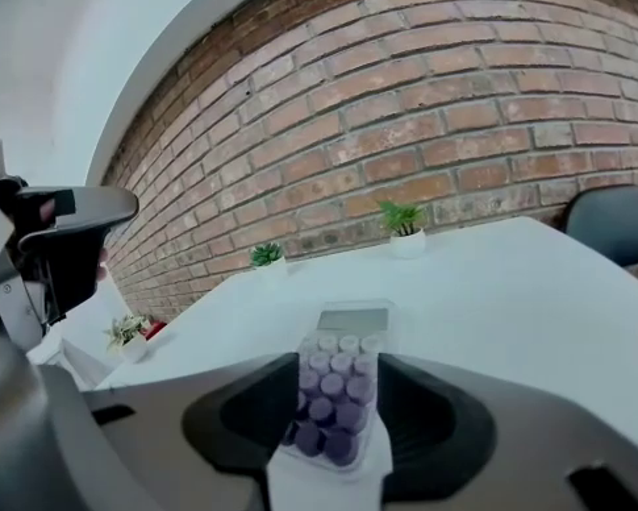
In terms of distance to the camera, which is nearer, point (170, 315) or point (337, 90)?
point (337, 90)

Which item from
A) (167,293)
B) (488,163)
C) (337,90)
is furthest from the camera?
(167,293)

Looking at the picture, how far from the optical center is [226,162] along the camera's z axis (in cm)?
48.0

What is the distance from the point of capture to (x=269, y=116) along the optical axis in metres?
0.395

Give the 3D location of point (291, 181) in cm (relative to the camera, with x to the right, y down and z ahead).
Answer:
(-6.4, -16.9, 43.8)

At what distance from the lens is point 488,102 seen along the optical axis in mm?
234

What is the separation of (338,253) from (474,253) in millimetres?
285

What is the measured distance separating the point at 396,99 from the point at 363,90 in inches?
2.60

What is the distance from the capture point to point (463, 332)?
149 mm

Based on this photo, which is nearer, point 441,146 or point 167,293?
point 441,146

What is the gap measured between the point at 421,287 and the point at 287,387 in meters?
0.214

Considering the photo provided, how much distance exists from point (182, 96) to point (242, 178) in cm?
35.7

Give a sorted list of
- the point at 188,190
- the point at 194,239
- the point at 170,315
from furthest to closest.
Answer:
1. the point at 170,315
2. the point at 194,239
3. the point at 188,190

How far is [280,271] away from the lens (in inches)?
16.54

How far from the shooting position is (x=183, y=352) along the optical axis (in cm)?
28.2

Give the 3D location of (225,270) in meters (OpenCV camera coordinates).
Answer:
(-0.311, 0.050, 0.636)

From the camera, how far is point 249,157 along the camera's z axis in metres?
0.451

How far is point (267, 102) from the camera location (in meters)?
0.382

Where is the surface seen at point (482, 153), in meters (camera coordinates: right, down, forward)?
(0.302, -0.195, 0.278)

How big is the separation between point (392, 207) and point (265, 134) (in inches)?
13.23

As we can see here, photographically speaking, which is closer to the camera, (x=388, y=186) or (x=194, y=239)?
(x=388, y=186)

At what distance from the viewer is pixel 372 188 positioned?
0.383 meters

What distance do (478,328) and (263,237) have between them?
0.497 m
